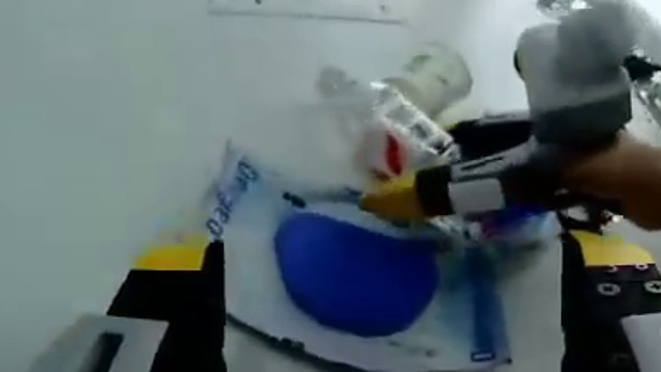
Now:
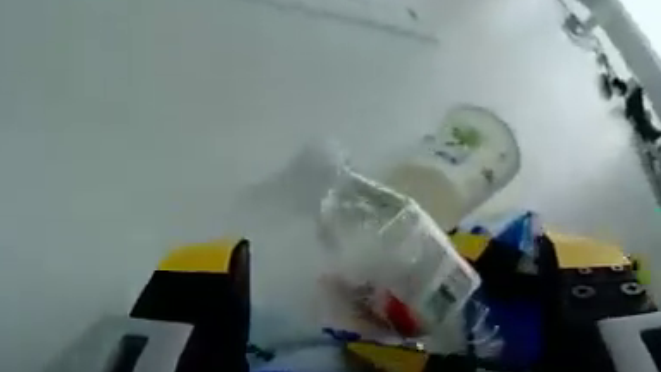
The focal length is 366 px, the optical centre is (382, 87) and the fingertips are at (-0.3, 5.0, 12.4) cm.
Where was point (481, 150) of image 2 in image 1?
[431, 64]
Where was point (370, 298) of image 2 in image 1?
[374, 158]
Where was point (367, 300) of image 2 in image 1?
[372, 162]
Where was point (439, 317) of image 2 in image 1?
[426, 158]
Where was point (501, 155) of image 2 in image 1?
[450, 68]
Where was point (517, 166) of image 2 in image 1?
[469, 79]
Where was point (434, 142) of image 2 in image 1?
[401, 67]
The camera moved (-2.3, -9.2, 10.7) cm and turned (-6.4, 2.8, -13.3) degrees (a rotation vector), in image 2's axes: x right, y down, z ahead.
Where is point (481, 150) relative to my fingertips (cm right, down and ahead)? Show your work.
Same point in image 1: (431, 64)
Lens distortion: small
Without the rotation = (431, 64) rotated by (6.4, -2.8, 13.3) degrees = (422, 33)
Disparity in y = 33 - 150 = -117 px
Pixels from centre = 33 - 87 = -54 px
Depth = (focal length × move down - pixels from centre × move ahead) / disparity = (366 × (-9.2) - (-54) × 10.7) / (-117) = (-3367.2 - (-577.8)) / (-117) = -2789.4 / (-117) = 23.8 cm
Right of the camera ≈ 6.6 cm
Down from the camera ≈ 4.3 cm
Offset = (right, down, depth) - fingertips = (6.6, 4.3, 23.8) - (-0.3, 5.0, 12.4) = (6.9, -0.7, 11.4) cm
Is that point where the fingertips would close? no
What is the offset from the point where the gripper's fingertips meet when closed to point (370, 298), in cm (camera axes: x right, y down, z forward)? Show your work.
Same point in image 1: (374, 158)
Lens distortion: too large to triangulate
Depth by eye ≈ 17.0 cm
Right of the camera ≈ -0.6 cm
Down from the camera ≈ 11.2 cm
Offset = (right, down, depth) - fingertips = (-0.6, 11.2, 17.0) - (-0.3, 5.0, 12.4) = (-0.3, 6.2, 4.6) cm
Is that point where the fingertips would close? no
